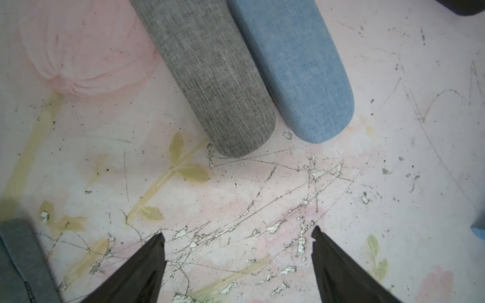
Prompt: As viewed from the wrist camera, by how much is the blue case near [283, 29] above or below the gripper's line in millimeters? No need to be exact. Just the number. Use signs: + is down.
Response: -105

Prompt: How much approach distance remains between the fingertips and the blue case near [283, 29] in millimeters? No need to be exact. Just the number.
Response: 91

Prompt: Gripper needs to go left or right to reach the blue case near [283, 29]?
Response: right

